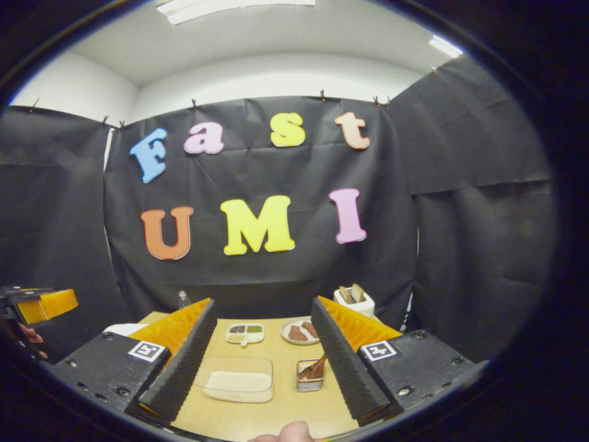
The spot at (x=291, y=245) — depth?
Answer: 98.9 cm
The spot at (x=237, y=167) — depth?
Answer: 99.6 cm
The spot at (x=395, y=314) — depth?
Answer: 99.9 cm
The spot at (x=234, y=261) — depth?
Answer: 94.2 cm
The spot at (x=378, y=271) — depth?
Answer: 101.1 cm
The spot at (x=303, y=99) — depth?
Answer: 110.9 cm
